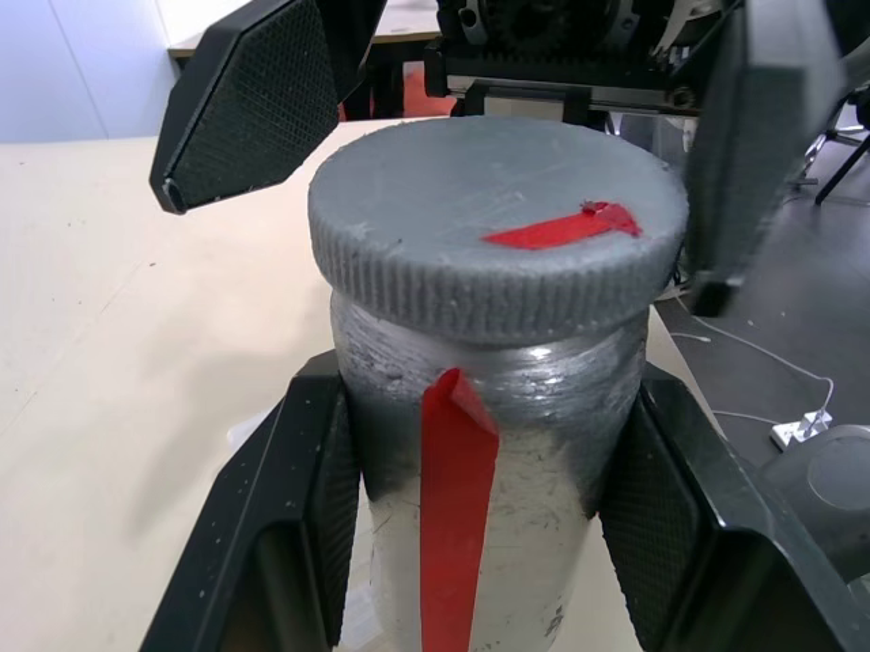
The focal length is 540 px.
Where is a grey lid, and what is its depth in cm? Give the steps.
Location: (405, 200)
Edges: (311, 230), (683, 230)
Apparent size = 683 - 311 = 372 px
True size ≈ 4.2 cm
Depth = focal length · true size / apparent size = 540 · 4.2 / 372 = 6.1 cm
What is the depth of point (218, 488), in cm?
6.3
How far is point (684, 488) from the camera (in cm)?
6.1
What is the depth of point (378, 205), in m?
0.063
